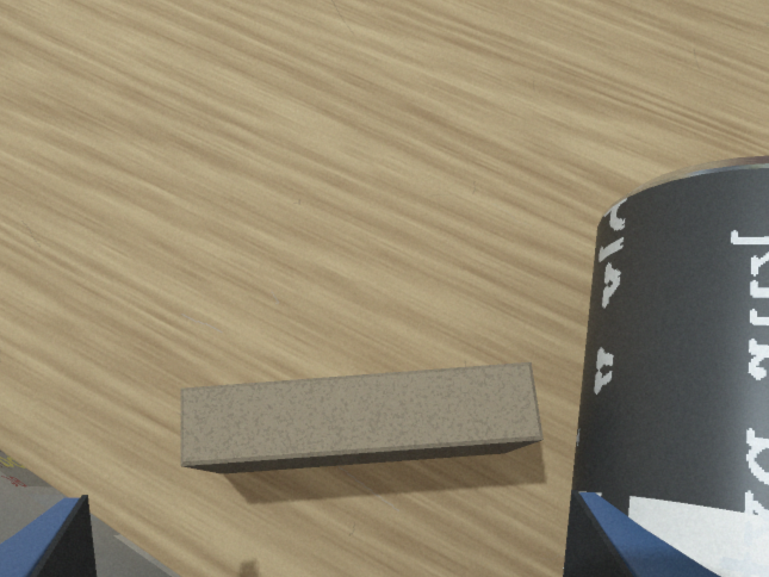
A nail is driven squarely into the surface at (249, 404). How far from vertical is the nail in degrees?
About 0°
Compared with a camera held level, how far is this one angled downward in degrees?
About 72°
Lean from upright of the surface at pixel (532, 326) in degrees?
About 90°
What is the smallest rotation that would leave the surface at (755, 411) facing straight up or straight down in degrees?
About 27°
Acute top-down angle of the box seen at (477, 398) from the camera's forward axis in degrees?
About 81°
